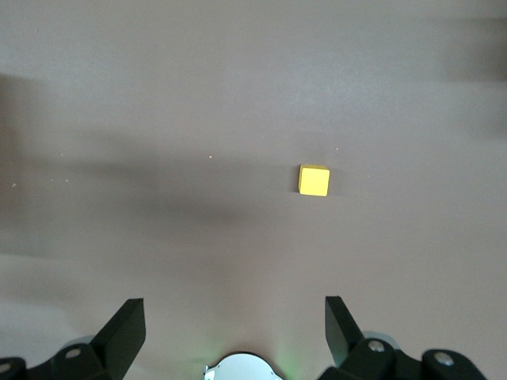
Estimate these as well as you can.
Going by the hand-eye camera, the hand must shift toward the yellow block at [314, 176] up.
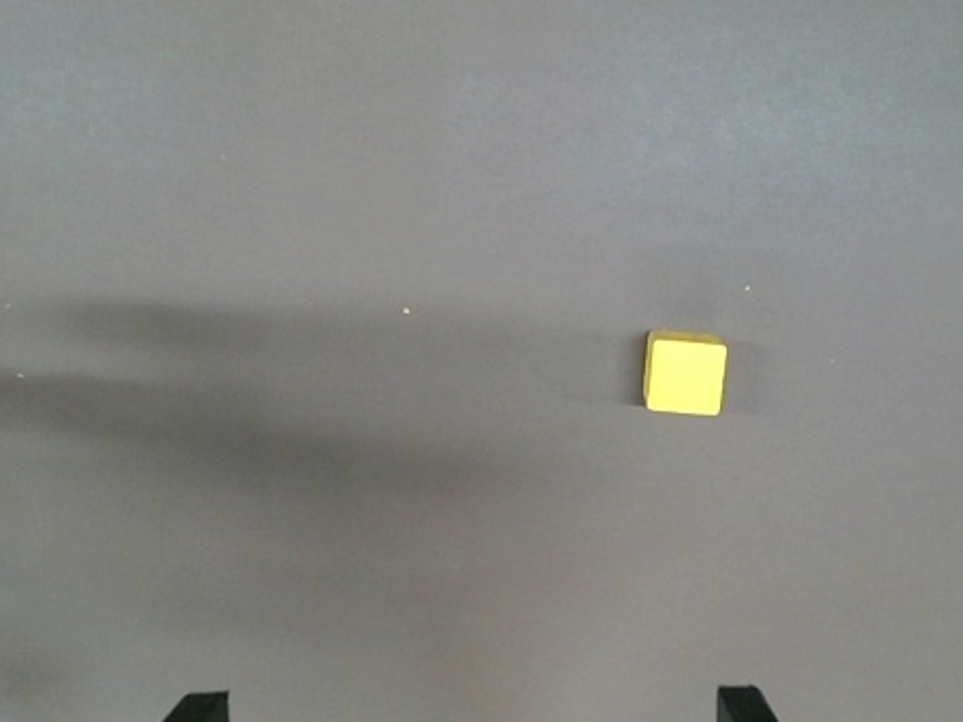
Going by the hand-eye camera, the hand must shift toward the yellow block at [687, 363] up.
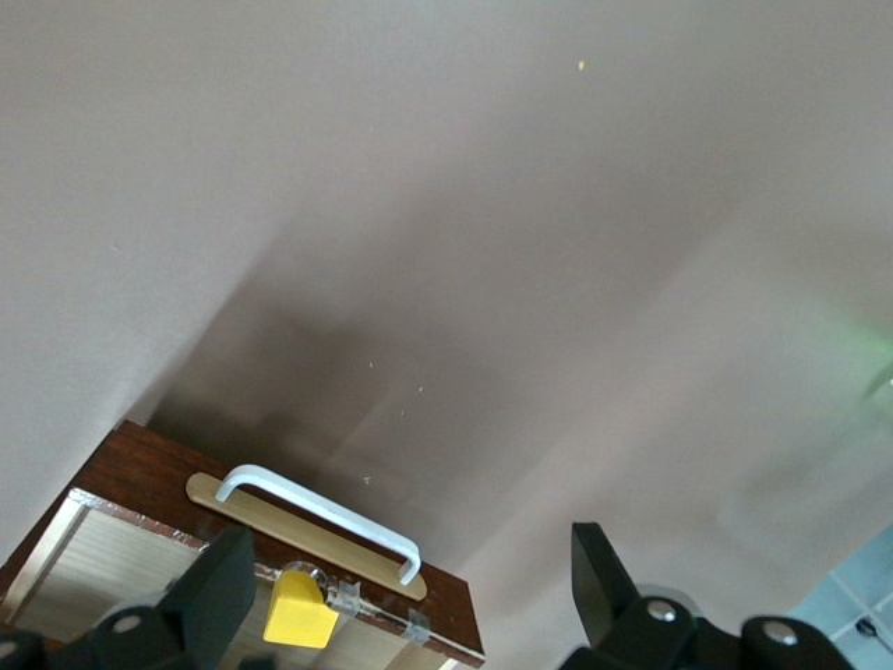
Going by the hand-eye camera, the hand must shift toward the yellow block at [302, 620] down.
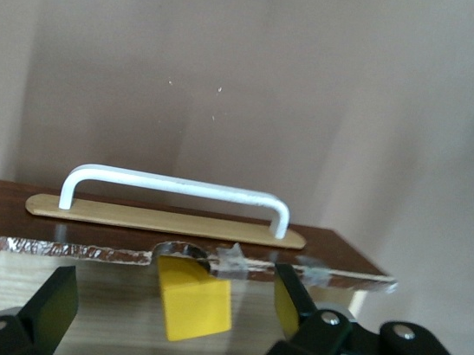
Going by the hand-eye camera, the hand must shift toward the yellow block at [195, 298] down.
